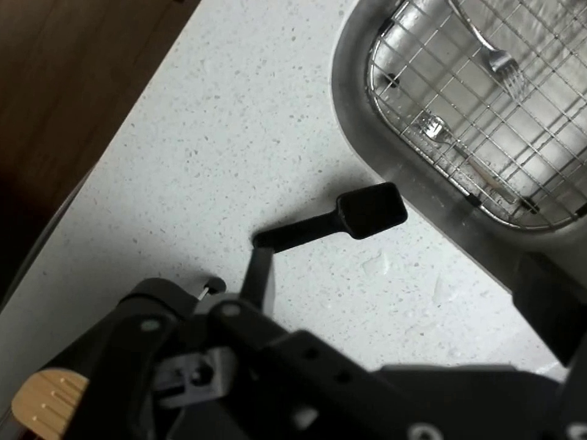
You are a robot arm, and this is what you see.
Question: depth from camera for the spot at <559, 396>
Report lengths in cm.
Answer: The depth is 7.6cm.

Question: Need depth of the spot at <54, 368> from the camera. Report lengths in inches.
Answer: Around 10.8in.

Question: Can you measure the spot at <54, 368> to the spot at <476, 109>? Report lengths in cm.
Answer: Just about 54.3cm.

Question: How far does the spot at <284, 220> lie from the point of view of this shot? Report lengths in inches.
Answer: About 16.9in from the camera.

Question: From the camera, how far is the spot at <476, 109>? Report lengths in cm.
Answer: Looks like 57.9cm.

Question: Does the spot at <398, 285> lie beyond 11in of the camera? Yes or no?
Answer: yes

